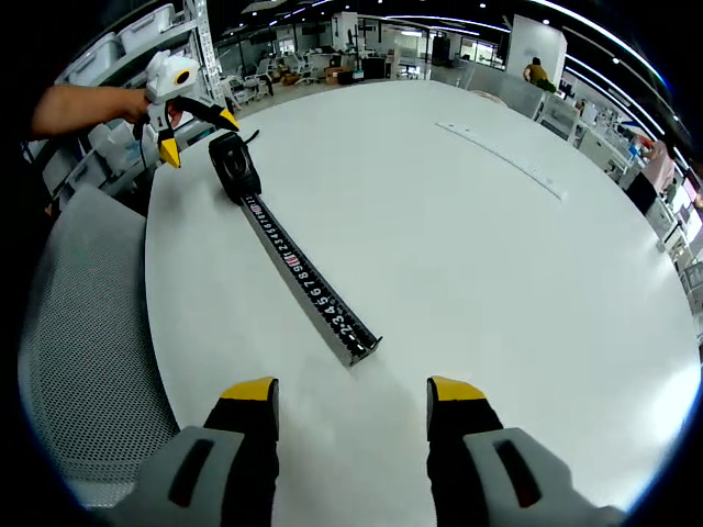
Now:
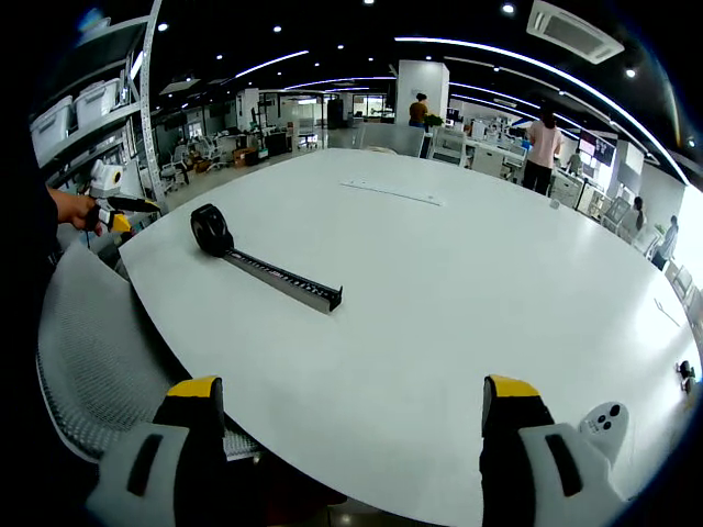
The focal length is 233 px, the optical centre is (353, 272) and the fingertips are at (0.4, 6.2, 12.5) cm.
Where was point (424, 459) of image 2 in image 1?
out of view
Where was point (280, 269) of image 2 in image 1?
[302, 254]
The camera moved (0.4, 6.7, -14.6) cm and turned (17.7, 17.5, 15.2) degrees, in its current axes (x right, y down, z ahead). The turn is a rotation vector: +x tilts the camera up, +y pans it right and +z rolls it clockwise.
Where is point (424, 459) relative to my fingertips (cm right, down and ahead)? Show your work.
In image 1: out of view, so can't triangulate
Depth ~ 14.6 cm
Right of the camera ~ 6.1 cm
Down from the camera ~ 16.3 cm
Offset = (right, down, depth) - fingertips = (6.1, 16.3, 14.6) - (0.4, 6.2, 12.5) = (5.7, 10.1, 2.1) cm
Is that point where the fingertips would close? no
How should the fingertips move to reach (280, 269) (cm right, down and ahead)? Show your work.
In image 1: (302, 254)
Lens distortion: small
Without the rotation = (302, 254) rotated by (-17.7, -17.5, -15.2) degrees = (223, 356)
Shift in y = 356 - 269 = 87 px
Pixels from centre = 356 - 272 = 84 px
Depth = (focal length * move down - pixels from centre * move ahead) / shift = (233 * 6.7 - 84 * (-14.6)) / 87 = (1561.1 - (-1226.4)) / 87 = 2787.5 / 87 = 32.0 cm
Right of the camera ~ -10.5 cm
Down from the camera ~ -0.4 cm
Offset = (right, down, depth) - fingertips = (-10.5, -0.4, 32.0) - (0.4, 6.2, 12.5) = (-10.9, -6.6, 19.5) cm
Is that point where the fingertips would close? no
